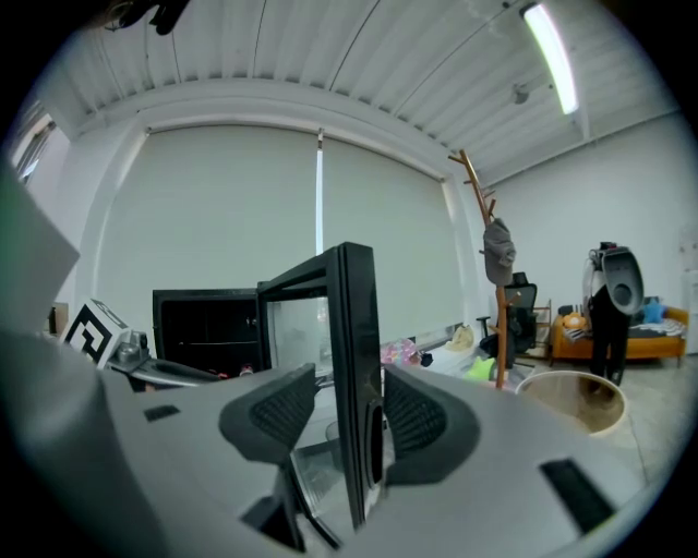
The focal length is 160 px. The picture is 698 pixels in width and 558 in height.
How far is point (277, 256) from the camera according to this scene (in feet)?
3.39

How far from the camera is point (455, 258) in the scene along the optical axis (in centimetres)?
185.2

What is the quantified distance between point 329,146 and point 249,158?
2.430ft

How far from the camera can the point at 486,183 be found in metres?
2.10

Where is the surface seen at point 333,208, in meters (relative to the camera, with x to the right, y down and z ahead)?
(-0.140, -0.574, 1.236)

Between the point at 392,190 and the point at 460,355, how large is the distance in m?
1.81

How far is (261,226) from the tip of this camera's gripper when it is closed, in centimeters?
116.0

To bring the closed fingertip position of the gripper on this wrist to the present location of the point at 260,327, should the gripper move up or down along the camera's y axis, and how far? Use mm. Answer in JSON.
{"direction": "down", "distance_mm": 64}

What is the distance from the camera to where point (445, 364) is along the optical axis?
4.160 ft

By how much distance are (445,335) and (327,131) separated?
2.68m

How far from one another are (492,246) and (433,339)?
5.201ft

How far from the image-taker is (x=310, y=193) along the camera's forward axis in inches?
46.09

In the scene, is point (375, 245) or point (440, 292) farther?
point (440, 292)

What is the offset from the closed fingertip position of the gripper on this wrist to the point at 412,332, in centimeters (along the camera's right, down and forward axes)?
(57.8, 42.6, 132.5)

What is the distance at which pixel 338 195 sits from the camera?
127.0 centimetres

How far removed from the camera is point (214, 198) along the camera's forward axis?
0.87 metres

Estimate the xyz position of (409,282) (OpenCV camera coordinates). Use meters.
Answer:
(0.542, 0.015, 1.473)

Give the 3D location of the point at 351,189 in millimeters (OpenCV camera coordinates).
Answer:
(7, -807, 1331)

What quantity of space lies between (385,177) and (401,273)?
1.01 meters

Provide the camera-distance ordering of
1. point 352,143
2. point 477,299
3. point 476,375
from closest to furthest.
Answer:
point 476,375
point 352,143
point 477,299

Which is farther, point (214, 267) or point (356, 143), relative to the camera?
point (356, 143)

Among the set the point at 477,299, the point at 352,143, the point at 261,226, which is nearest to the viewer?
the point at 261,226

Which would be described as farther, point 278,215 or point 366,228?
point 366,228

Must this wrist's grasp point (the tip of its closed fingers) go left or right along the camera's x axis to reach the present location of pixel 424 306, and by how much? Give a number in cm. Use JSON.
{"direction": "right", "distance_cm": 73.2}

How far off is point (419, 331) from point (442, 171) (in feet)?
6.85

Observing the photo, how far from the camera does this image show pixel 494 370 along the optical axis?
1160 millimetres

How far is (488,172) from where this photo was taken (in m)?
2.03
